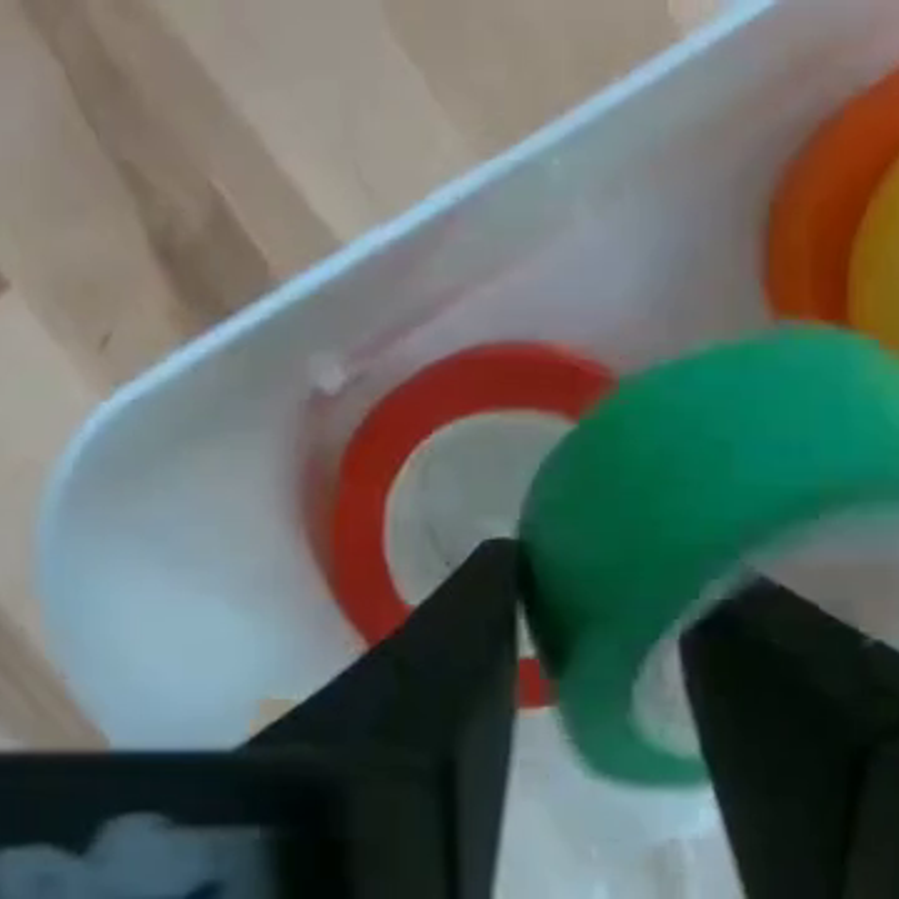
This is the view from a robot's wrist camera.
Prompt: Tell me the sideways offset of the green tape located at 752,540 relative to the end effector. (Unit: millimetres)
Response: 11 to the right

